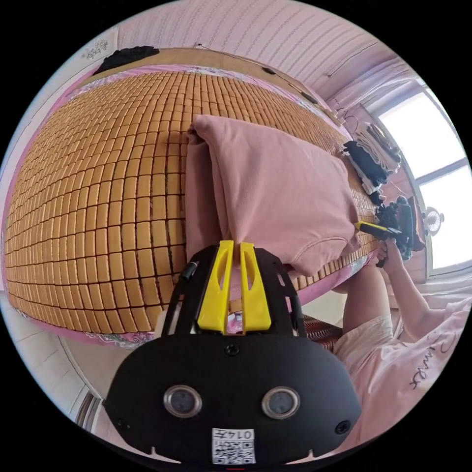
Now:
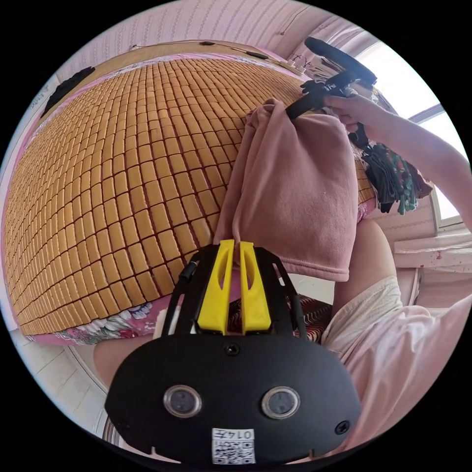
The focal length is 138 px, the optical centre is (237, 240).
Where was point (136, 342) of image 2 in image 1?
hidden
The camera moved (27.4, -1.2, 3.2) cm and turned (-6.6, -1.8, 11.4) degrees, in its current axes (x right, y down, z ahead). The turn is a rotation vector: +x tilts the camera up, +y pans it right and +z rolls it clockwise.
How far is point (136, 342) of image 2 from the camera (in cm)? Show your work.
In image 1: hidden, so can't triangulate
Estimated depth ≈ 18.3 cm
